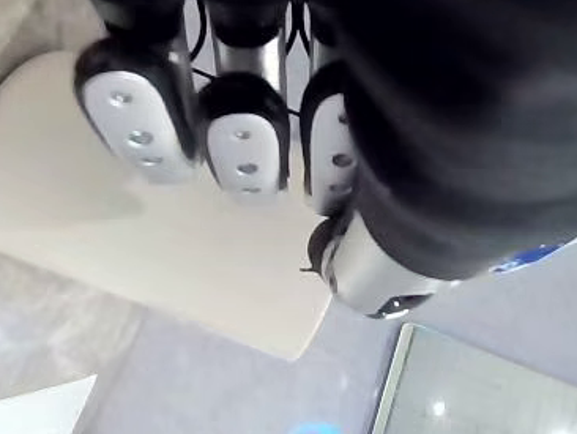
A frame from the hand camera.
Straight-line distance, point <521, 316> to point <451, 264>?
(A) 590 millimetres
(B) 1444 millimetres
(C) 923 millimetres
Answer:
A
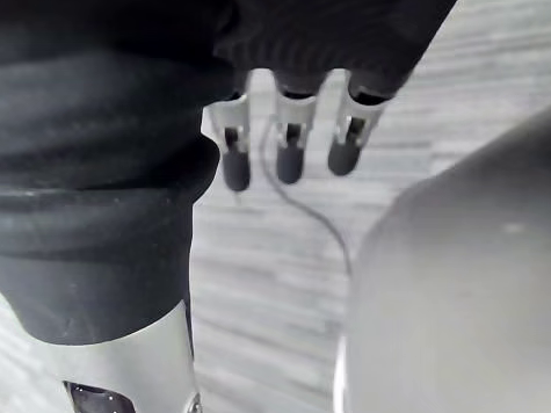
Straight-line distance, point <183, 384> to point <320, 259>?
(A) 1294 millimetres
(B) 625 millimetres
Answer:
B
